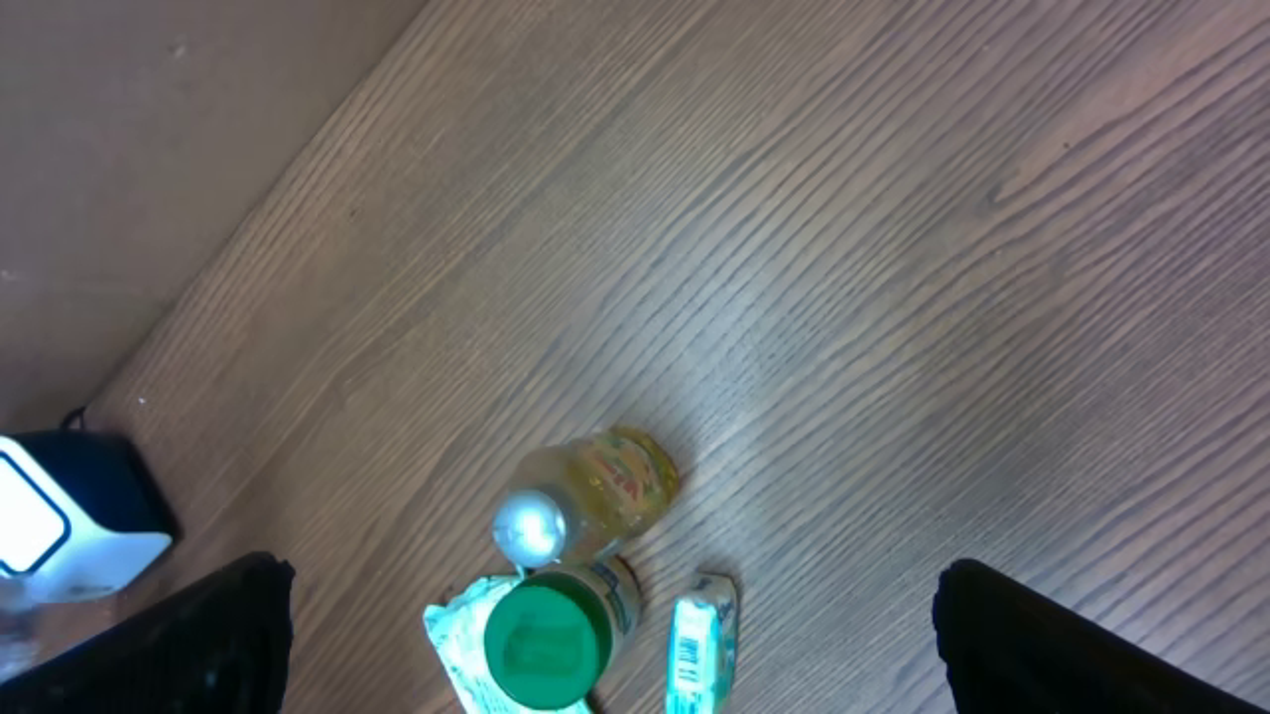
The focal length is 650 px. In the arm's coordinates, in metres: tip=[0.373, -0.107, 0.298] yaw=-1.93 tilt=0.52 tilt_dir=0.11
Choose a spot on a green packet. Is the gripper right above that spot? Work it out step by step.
Green packet: at (707, 623)
Going straight down, the gripper lands at: (759, 428)
Error right in the image ≈ -0.024 m
Error up in the image ≈ -0.101 m
Image right, in the arm's axes = (cos(yaw), sin(yaw)) = (cos(-1.93), sin(-1.93)) = (-0.352, -0.936)
Image up, in the arm's axes = (-sin(yaw), cos(yaw)) = (0.936, -0.352)
Move = error right · image right + error up · image up = -0.024 · (-0.352, -0.936) + (-0.101) · (0.936, -0.352) = (-0.086, 0.058) m
Target = tip + move = (0.373, -0.107) + (-0.086, 0.058) = (0.287, -0.049) m
Length of the move = √((-0.086)² + 0.058²) = 0.104 m
Lined up (within 0.02 m)? 0.104 ≥ 0.02, so no
